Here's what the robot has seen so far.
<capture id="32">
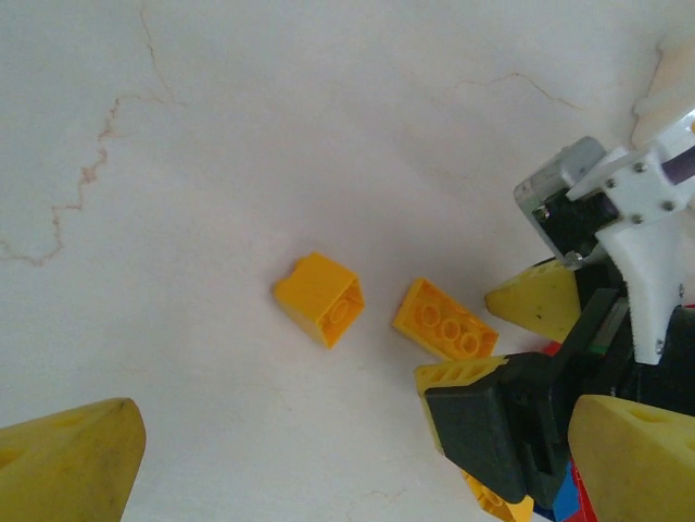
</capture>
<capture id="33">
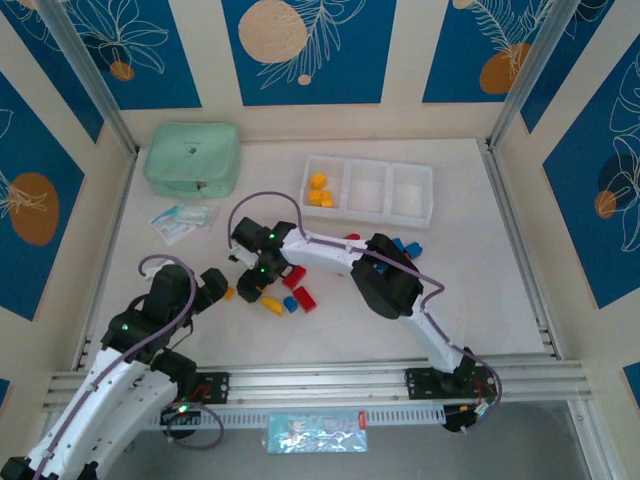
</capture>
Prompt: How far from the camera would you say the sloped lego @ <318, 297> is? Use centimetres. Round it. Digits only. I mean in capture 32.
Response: 20

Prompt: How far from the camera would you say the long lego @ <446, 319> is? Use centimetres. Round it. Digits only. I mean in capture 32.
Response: 25

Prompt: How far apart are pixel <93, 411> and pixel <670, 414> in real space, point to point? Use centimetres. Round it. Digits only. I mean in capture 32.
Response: 11

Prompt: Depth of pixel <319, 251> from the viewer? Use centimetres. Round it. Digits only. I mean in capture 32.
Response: 23

